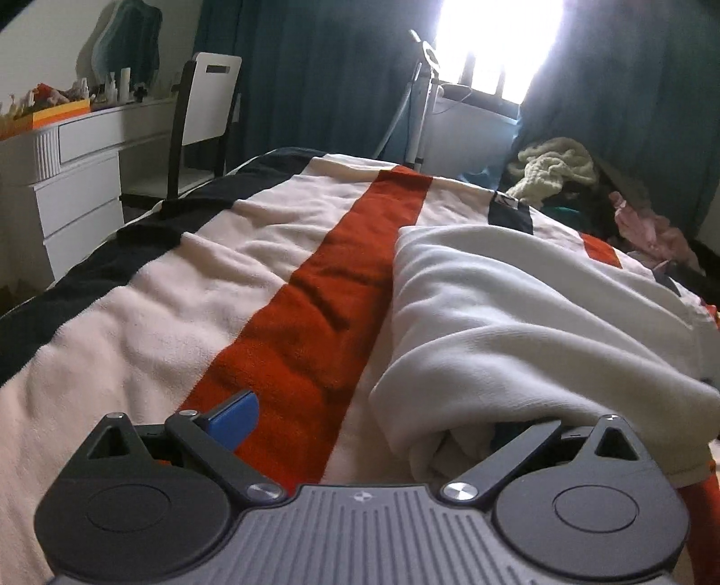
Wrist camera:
chair (x, y): 202,112
